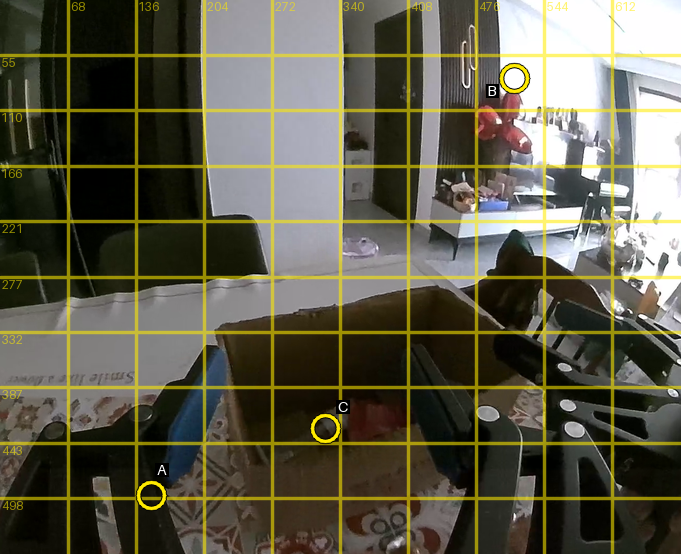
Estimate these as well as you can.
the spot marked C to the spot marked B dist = 126 in
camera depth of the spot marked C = 12 in
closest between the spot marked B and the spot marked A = The spot marked A
